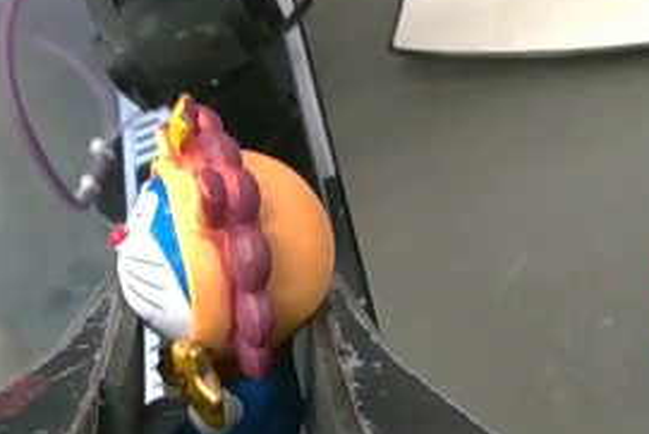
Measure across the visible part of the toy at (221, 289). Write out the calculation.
True span ≈ 2.5 cm
Edges: (117, 267), (314, 309)
Span in pixels = √((314 - 117)² + (309 - 267)²) = 201 px
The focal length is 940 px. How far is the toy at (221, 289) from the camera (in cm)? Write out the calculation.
Depth = focal length · true span / span in pixels = 940 · 2.5 / 201 = 11.7 cm
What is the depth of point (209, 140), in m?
0.117
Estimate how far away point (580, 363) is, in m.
0.416
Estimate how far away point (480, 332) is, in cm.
44.3
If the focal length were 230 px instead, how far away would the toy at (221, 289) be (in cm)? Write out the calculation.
Depth = focal length · true span / span in pixels = 230 · 2.5 / 201 = 2.9 cm
